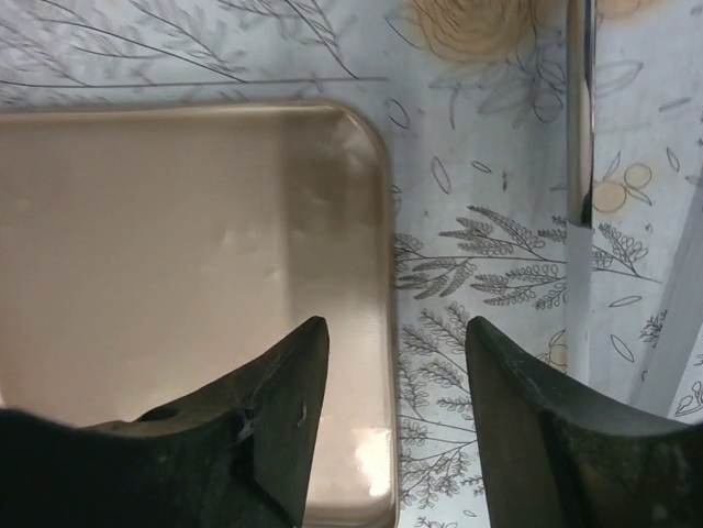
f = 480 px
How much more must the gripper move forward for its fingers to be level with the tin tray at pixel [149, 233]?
Something like 4.4 centimetres.

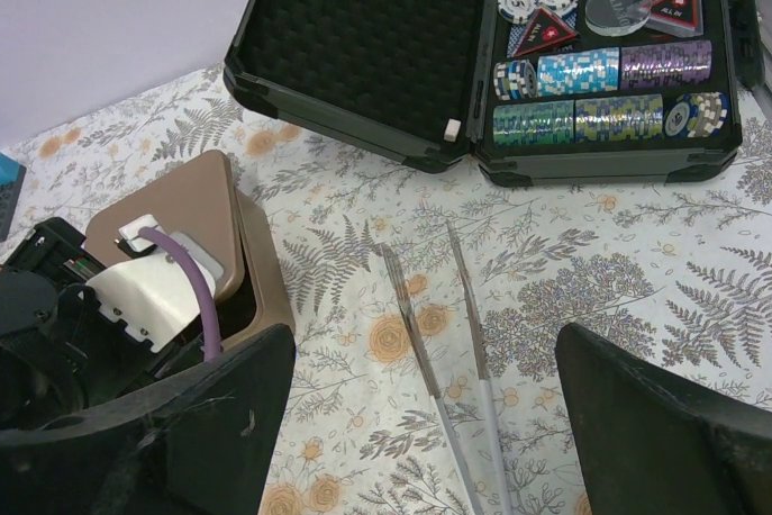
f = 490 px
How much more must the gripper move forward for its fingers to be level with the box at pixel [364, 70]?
Something like 32.8 centimetres.

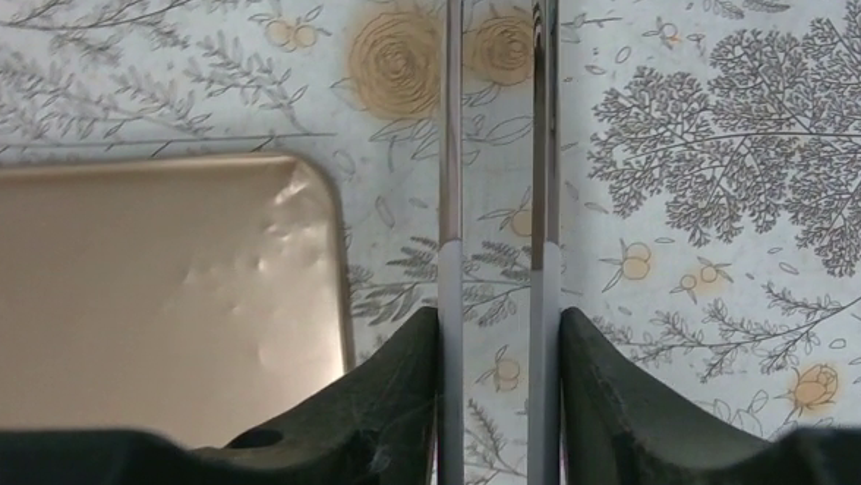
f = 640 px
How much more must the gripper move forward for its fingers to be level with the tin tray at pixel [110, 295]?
Something like 6.2 centimetres.

